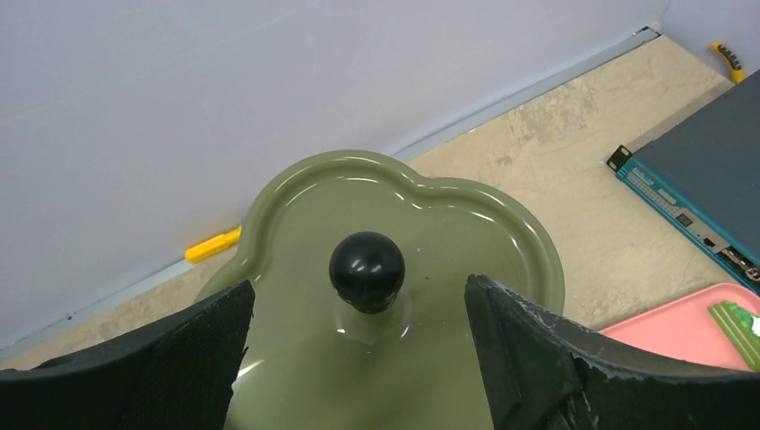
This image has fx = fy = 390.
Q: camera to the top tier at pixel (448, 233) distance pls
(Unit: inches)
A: 8.9in, roughly.
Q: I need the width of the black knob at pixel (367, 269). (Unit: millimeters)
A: 30mm wide.
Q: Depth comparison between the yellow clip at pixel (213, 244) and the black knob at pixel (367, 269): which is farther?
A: That would be the yellow clip.
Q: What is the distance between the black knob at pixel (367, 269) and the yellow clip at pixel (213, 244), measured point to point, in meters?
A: ~0.414m
